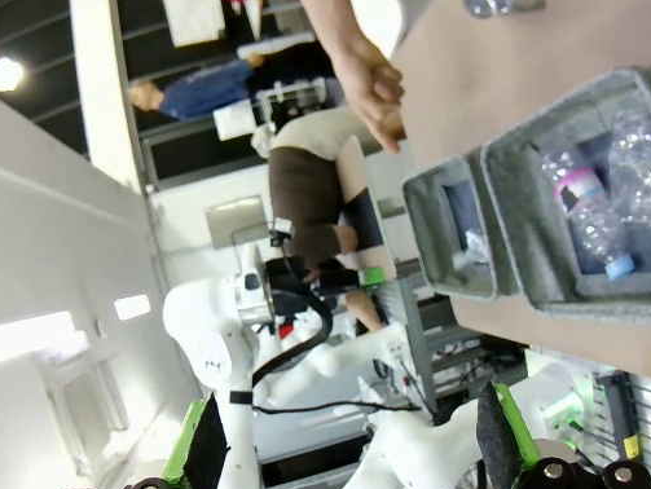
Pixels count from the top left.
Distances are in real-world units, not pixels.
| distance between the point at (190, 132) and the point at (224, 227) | 135 centimeters. |
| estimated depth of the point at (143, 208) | 566 centimeters. |
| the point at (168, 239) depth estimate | 585 centimeters. |
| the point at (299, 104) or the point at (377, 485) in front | The point at (377, 485). |
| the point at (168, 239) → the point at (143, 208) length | 52 centimeters. |
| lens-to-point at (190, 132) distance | 601 centimeters. |
